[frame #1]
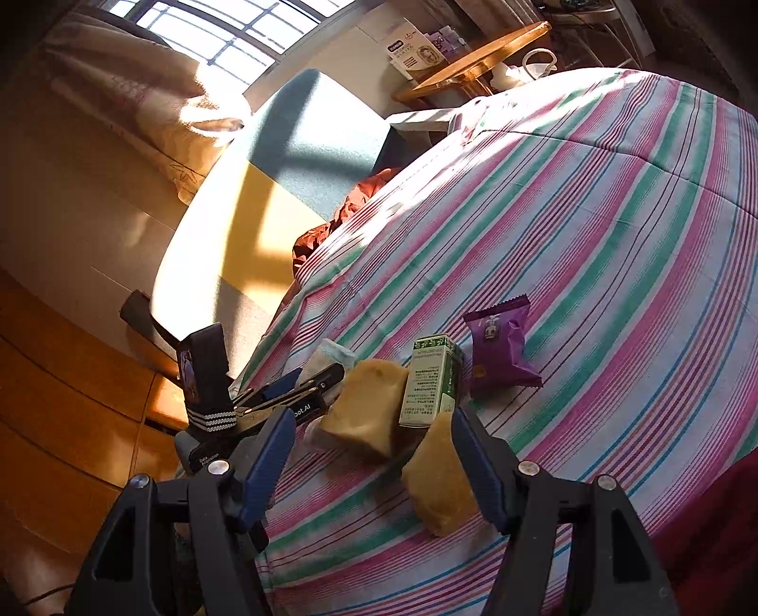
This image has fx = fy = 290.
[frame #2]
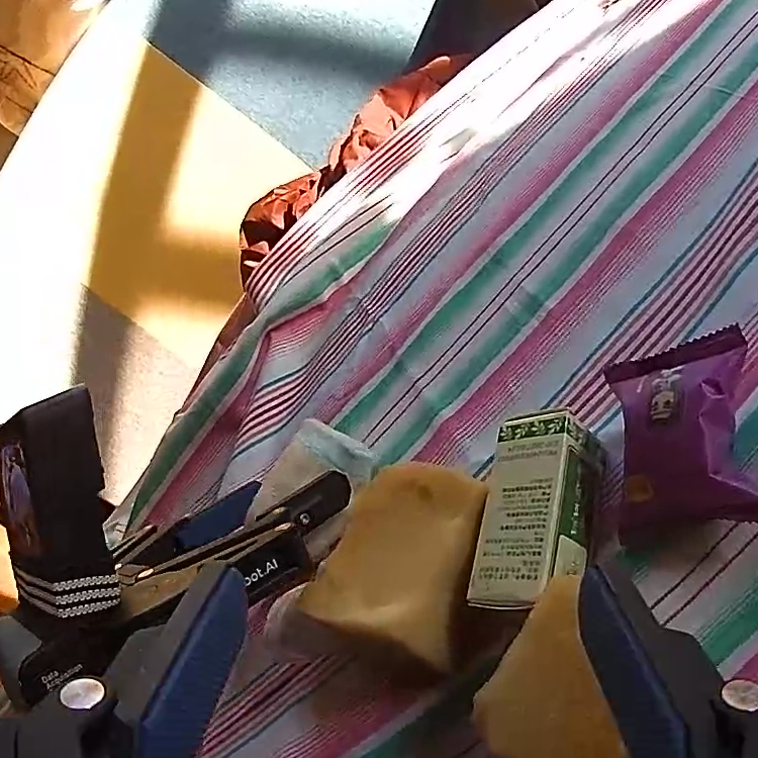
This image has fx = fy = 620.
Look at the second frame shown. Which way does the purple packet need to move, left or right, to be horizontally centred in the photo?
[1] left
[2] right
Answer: 1
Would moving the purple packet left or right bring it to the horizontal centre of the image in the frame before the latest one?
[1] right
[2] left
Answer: 2
